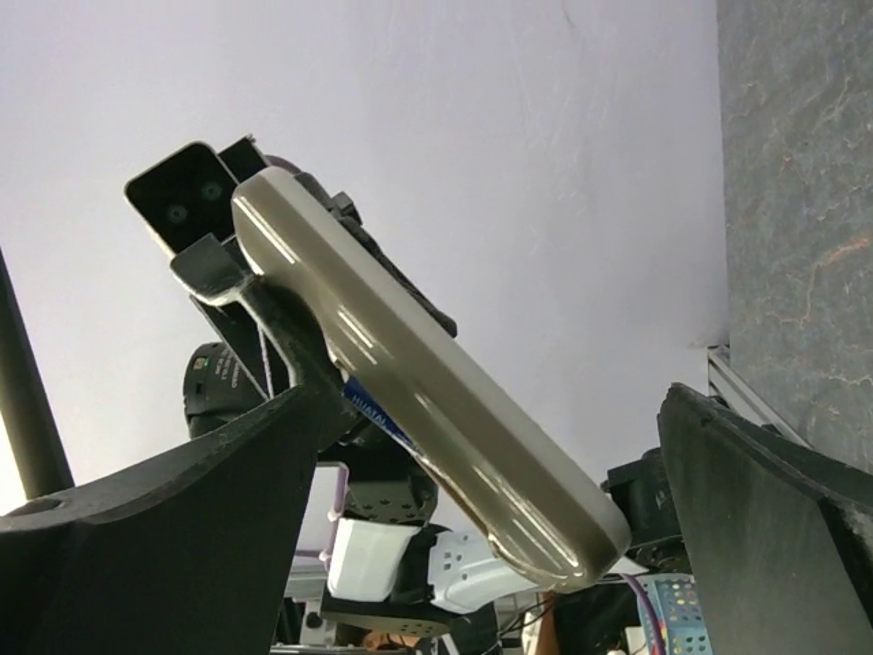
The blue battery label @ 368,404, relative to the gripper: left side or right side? Left.
